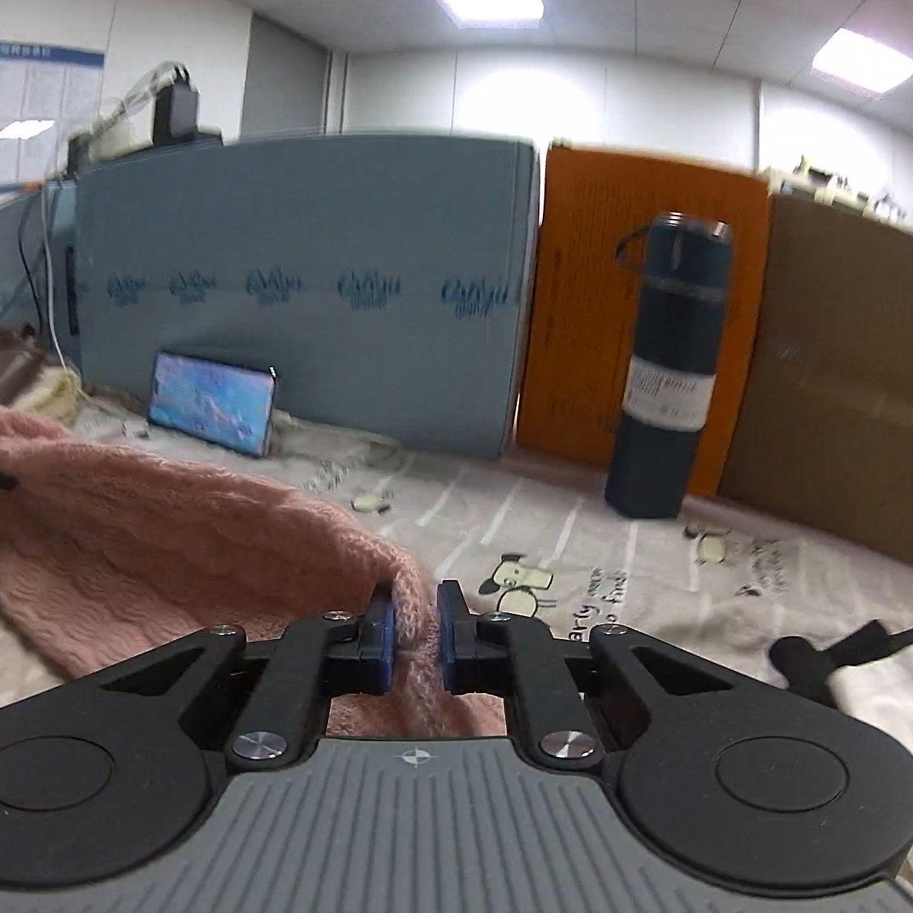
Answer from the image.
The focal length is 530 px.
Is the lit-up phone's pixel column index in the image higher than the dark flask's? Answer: No.
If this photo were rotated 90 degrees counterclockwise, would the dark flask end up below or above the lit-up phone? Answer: Above.
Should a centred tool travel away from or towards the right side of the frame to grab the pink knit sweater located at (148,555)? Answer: Away from.
